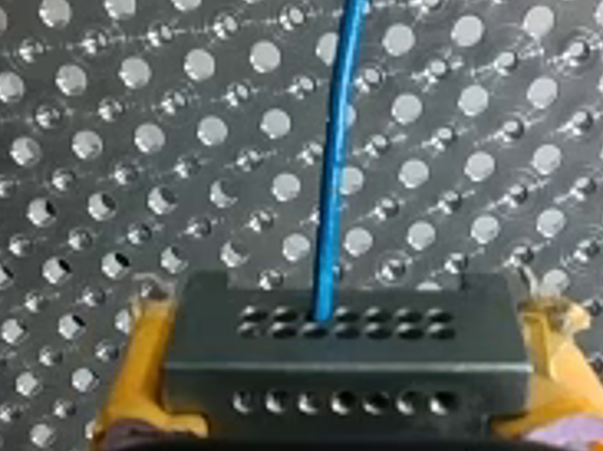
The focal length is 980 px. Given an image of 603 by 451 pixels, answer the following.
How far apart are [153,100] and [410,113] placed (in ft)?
0.257

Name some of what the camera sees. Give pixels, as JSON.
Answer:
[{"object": "connector", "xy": [334, 357]}]

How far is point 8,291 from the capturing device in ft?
1.095

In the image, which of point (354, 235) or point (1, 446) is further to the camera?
point (1, 446)

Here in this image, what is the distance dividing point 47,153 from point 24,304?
5.4 centimetres

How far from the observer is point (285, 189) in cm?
30.9

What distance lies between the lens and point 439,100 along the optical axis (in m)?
0.293

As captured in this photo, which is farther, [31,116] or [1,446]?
[1,446]

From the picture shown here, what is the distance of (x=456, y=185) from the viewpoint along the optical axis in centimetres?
30.1

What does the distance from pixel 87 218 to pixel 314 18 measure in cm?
9.8

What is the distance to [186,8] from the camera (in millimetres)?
295

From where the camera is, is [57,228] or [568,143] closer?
[568,143]

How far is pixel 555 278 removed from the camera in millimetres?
306

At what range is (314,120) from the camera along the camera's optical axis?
0.301m

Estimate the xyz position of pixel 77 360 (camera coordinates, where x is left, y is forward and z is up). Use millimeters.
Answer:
(77, 339, -46)

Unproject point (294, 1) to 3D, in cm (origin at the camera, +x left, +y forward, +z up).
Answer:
(0.2, 29.0, 6.5)

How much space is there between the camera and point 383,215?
30.8cm

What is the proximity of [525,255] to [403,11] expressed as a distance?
84mm
